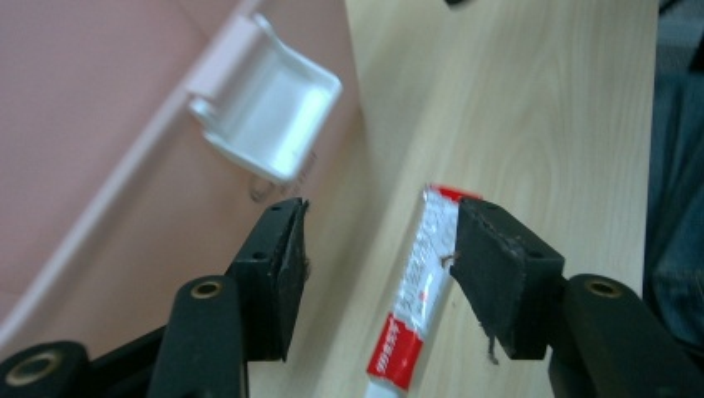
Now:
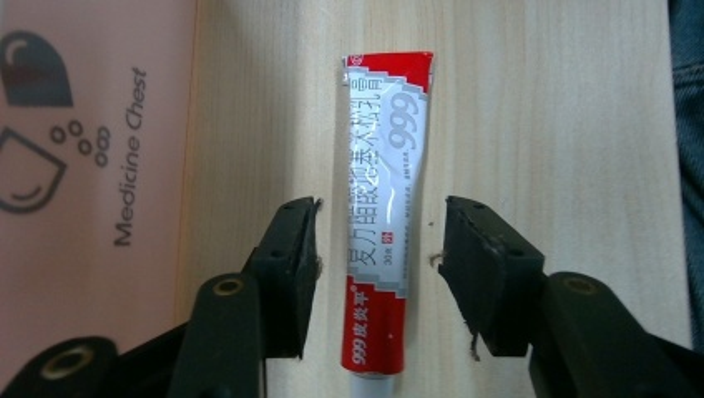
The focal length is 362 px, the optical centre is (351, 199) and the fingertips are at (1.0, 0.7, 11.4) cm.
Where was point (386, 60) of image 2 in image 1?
[453, 192]
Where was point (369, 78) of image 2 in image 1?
[440, 200]
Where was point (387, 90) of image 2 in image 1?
[449, 209]
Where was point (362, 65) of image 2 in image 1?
[438, 191]
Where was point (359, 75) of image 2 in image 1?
[433, 196]
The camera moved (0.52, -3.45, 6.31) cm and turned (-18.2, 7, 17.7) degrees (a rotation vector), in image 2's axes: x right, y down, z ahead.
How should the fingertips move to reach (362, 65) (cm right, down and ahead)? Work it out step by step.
Same point in image 1: (438, 191)
Lens distortion: small, but the shift is too small to rely on once the turn is undone
Estimated depth ≈ 13.2 cm
Right of the camera = (x - centre x) · depth / focal length = (362 - 351) · 13.2 / 362 = 0.4 cm
Down from the camera = (y - centre y) · depth / focal length = (65 - 199) · 13.2 / 362 = -4.9 cm
From the fingertips = (right, down, depth) - fingertips = (0.4, -4.9, 13.2) - (1.0, 0.7, 11.4) = (-0.6, -5.6, 1.8) cm
Would closing now pinch that exact spot? no
